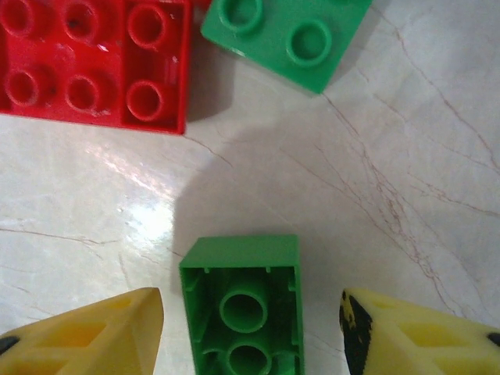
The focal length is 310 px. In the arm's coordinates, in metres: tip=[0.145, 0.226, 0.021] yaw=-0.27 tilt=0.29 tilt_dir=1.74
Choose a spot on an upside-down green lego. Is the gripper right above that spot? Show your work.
Upside-down green lego: pixel (244, 305)
Going straight down, the gripper lands at: (251, 304)
Offset right in the picture ~ -0.002 m
Offset up in the picture ~ 0.000 m
Picture right, in the arm's axes = (cos(yaw), sin(yaw)) = (cos(-0.27), sin(-0.27)) = (0.964, -0.267)
Picture up, in the arm's axes = (-sin(yaw), cos(yaw)) = (0.267, 0.964)
Move = offset right * picture right + offset up * picture up = -0.002 * (0.964, -0.267) + 0.000 * (0.267, 0.964) = (-0.002, 0.001) m
Target = tip + move = (0.145, 0.226) + (-0.002, 0.001) = (0.143, 0.227) m
Distance to move = sqrt((-0.002)**2 + 0.001**2) = 0.002 m
Lined up (within 0.02 m)? 0.002 < 0.02, so yes
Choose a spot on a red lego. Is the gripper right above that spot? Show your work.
Red lego: pixel (94, 63)
Going straight down, the gripper lands at: (251, 304)
Offset right in the picture ~ -0.038 m
Offset up in the picture ~ 0.068 m
Picture right, in the arm's axes = (cos(yaw), sin(yaw)) = (cos(-0.27), sin(-0.27)) = (0.964, -0.267)
Picture up, in the arm's axes = (-sin(yaw), cos(yaw)) = (0.267, 0.964)
Move = offset right * picture right + offset up * picture up = -0.038 * (0.964, -0.267) + 0.068 * (0.267, 0.964) = (-0.018, 0.076) m
Target = tip + move = (0.145, 0.226) + (-0.018, 0.076) = (0.127, 0.302) m
Distance to move = sqrt((-0.018)**2 + 0.076**2) = 0.078 m
Lined up (within 0.02 m)? 0.078 >= 0.02, so no
